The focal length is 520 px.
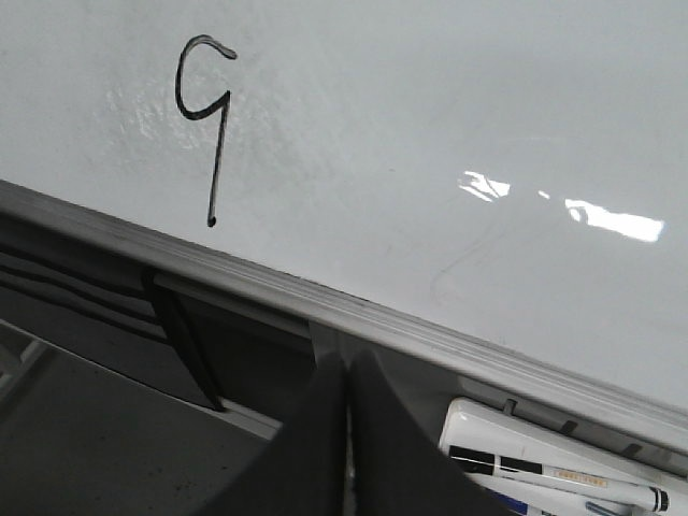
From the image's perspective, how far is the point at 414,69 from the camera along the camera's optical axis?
0.242m

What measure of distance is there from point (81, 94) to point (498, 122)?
238 millimetres

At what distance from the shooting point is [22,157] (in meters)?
0.334

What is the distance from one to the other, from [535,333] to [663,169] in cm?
8.8

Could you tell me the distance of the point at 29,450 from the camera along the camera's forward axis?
3.528ft

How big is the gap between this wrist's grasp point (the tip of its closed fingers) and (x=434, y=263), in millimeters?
148

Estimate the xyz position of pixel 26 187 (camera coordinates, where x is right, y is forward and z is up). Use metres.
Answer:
(-0.204, 0.337, 0.038)

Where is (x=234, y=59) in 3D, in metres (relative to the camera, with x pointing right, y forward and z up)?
(-0.059, 0.273, 0.097)

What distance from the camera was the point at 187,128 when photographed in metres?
0.291

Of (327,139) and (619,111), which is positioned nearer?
(619,111)

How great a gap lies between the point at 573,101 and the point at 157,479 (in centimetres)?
106.3

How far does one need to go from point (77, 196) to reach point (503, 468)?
331 millimetres

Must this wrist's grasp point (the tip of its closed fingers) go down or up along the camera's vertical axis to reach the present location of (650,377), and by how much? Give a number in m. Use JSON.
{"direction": "down", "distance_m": 0.026}

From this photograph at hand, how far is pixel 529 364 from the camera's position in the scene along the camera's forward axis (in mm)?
250

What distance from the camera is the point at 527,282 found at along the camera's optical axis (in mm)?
244

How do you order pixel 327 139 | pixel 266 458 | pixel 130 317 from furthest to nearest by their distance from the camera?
pixel 130 317
pixel 327 139
pixel 266 458

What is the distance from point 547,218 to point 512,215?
0.015 m

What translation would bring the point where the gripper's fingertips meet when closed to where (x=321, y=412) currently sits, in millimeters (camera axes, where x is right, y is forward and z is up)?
(-5, -29, 4)

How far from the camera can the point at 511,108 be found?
23.1 cm

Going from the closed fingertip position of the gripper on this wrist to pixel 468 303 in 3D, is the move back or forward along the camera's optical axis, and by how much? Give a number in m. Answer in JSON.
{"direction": "forward", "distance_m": 0.138}

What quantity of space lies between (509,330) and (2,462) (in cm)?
118.5

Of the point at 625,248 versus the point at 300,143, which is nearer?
the point at 625,248

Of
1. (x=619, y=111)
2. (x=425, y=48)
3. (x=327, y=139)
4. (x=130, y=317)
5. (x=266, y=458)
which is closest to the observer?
(x=266, y=458)

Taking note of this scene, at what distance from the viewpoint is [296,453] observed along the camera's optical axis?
3.00 inches

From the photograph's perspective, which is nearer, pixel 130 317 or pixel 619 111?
pixel 619 111

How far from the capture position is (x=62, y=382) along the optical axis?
1159mm

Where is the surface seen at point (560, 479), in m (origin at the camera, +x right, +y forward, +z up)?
(0.144, 0.360, -0.158)
